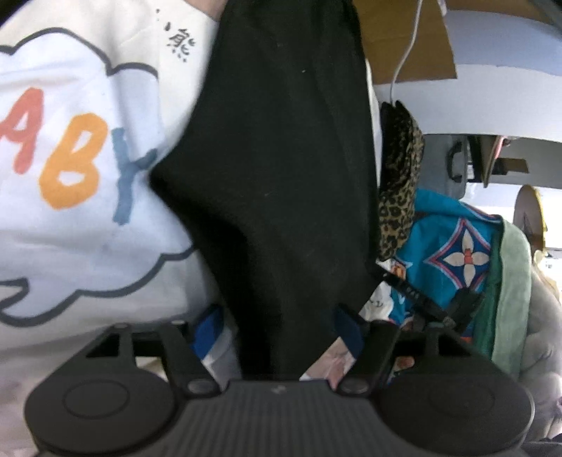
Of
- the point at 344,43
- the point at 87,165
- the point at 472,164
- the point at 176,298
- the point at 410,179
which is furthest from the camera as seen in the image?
the point at 472,164

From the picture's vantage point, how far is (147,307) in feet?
0.348

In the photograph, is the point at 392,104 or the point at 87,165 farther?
the point at 392,104

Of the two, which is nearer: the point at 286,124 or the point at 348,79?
the point at 286,124

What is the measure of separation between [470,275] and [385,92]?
51.2cm

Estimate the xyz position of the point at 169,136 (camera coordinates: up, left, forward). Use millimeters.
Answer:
(50, 57, 115)

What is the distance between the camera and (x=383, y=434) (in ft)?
0.127

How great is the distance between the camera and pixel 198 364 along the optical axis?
67 mm

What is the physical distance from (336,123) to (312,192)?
0.105 meters

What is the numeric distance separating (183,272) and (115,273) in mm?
36

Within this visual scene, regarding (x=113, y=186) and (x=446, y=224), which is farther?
(x=446, y=224)

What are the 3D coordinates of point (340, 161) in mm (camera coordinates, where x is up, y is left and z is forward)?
(82, -63, 274)

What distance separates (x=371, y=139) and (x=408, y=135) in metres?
0.150

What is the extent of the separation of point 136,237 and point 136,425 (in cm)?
7.9

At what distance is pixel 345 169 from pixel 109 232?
9.96 inches

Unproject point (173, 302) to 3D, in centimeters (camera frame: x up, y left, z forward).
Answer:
(-3.2, 5.4, 11.8)

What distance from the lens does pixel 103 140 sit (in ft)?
0.282

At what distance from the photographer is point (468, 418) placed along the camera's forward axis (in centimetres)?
3.6

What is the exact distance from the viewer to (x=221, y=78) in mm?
134

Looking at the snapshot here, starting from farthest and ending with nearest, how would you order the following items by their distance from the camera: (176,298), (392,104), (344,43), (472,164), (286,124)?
1. (472,164)
2. (392,104)
3. (344,43)
4. (286,124)
5. (176,298)

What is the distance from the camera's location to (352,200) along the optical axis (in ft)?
1.003

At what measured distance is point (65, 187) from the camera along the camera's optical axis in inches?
2.89

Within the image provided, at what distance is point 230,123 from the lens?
0.469 feet
